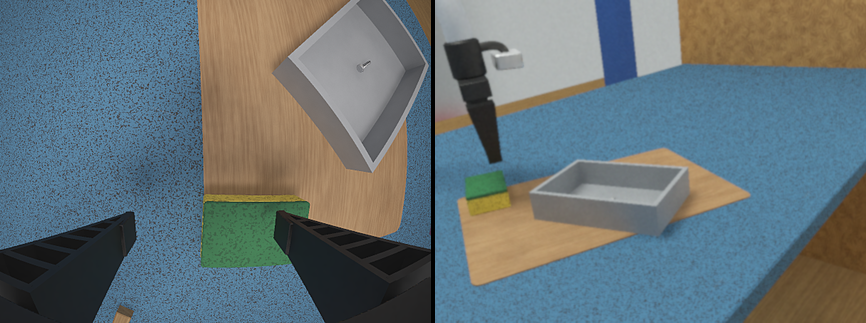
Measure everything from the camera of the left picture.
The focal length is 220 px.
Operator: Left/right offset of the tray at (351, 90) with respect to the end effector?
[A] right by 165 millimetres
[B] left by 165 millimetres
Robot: A
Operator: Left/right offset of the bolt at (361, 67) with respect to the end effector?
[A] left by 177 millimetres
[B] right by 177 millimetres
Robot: B
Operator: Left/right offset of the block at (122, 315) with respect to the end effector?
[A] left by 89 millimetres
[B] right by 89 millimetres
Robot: A
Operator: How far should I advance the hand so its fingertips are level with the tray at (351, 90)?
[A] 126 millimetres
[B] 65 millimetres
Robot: B
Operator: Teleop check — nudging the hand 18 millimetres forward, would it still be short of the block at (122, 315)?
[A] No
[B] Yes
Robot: B
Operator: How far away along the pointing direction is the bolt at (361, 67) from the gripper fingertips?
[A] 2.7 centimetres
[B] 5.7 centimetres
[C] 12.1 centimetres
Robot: B
